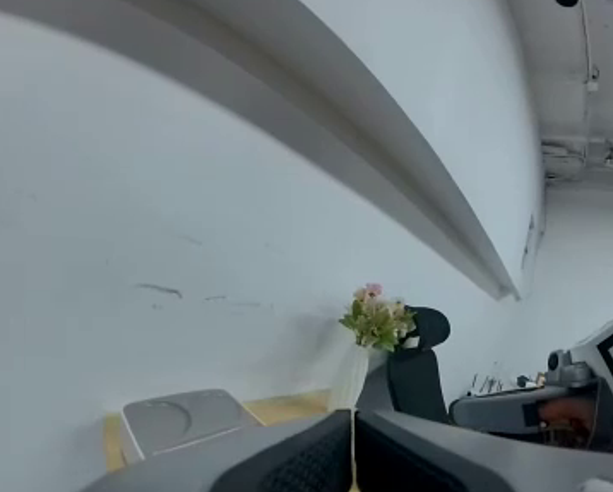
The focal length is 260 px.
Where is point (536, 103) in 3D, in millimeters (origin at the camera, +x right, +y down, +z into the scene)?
(2330, -1646, 1964)

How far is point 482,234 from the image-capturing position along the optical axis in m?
1.111

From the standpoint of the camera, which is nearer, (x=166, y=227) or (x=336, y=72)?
(x=166, y=227)

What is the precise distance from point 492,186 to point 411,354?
35.25 inches

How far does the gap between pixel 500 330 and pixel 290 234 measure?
3.467 m

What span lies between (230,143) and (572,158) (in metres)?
4.014

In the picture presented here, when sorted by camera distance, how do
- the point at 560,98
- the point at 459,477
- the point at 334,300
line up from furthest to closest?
the point at 560,98 > the point at 334,300 > the point at 459,477

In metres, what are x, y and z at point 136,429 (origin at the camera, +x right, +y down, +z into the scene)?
(-0.256, 0.246, 0.289)

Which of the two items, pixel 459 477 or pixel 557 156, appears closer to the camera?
pixel 459 477

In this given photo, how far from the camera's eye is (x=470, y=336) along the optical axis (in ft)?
5.686

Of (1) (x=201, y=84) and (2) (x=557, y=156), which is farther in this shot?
(2) (x=557, y=156)

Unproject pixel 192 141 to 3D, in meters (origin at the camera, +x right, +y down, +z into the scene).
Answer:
(-0.211, -0.194, 0.465)

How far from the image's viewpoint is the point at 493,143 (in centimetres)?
102.6

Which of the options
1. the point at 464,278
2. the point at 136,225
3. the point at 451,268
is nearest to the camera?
the point at 136,225

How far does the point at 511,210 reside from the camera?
1.388 m

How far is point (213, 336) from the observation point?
0.521 meters

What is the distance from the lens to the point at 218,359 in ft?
1.735

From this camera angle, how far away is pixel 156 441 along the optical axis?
28.0 cm

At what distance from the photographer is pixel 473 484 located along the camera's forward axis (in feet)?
0.126

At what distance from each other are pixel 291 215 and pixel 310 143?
0.599ft

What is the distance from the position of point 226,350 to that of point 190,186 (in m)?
0.347

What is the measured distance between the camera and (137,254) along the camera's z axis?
428mm

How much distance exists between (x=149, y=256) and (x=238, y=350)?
0.913 ft
